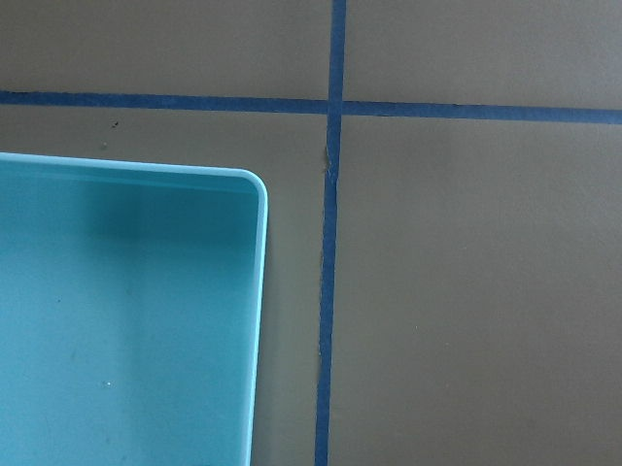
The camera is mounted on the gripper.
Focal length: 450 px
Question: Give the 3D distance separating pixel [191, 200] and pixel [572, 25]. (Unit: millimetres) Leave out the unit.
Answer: 305

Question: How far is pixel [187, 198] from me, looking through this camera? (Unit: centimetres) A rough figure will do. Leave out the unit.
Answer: 33

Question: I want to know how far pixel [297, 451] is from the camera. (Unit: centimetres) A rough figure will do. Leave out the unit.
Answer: 34

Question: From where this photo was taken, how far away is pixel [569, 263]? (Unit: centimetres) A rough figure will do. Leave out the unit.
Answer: 33

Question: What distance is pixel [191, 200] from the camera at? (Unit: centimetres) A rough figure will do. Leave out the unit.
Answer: 33

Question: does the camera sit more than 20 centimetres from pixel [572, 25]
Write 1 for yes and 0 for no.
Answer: 1

